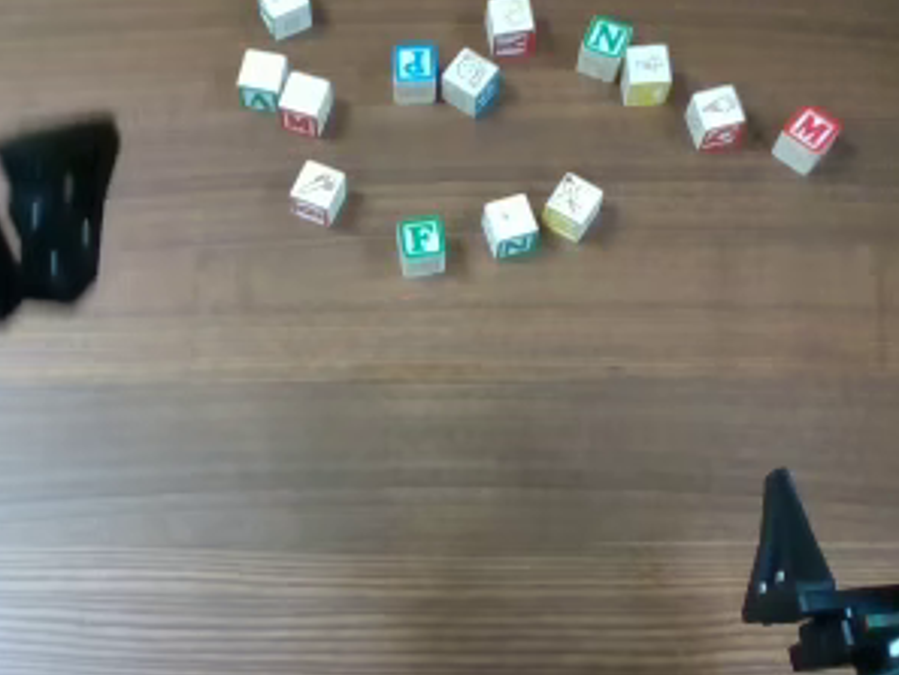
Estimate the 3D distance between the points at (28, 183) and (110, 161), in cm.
6.1
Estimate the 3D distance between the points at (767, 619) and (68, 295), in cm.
38.9
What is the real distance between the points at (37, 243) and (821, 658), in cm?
43.3
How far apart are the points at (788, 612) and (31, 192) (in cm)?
41.0
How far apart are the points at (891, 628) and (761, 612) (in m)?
0.065
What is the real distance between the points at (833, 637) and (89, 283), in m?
0.397
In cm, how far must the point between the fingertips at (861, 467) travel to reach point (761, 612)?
10.1
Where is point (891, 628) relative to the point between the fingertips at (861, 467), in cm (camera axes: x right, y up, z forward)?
-0.8, -7.8, -6.6
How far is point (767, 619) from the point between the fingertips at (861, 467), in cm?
10.4
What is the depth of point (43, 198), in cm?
50.9
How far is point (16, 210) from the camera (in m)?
0.511
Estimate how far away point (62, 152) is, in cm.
51.2
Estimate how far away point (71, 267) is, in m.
0.522
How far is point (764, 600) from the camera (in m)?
0.716
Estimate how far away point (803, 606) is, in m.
0.671
